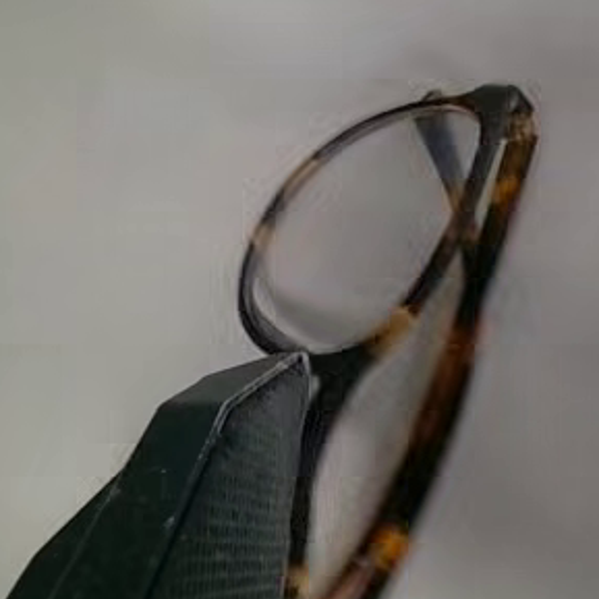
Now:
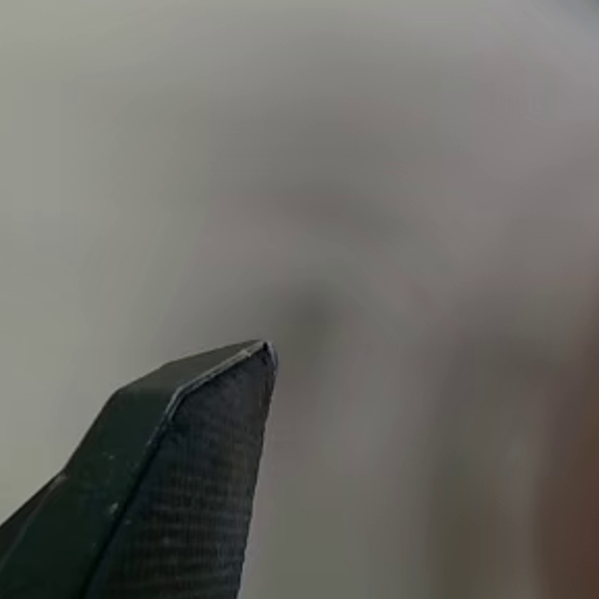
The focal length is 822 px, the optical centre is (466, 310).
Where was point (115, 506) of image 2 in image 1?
on the gripper
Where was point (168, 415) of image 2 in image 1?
on the gripper
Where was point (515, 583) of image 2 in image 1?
out of view
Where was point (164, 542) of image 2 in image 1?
on the gripper
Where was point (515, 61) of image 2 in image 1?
out of view
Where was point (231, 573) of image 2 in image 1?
on the gripper
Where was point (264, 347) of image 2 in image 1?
on the gripper
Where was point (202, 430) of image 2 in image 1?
on the gripper
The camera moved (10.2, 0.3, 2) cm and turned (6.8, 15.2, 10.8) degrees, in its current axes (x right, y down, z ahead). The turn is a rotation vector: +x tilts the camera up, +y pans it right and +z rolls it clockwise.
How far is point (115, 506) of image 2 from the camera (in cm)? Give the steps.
In image 1: it moves with the camera, so can't triangulate
Depth ≈ 6.3 cm
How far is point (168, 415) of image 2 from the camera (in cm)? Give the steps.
In image 1: it moves with the camera, so can't triangulate
Depth ≈ 7.2 cm
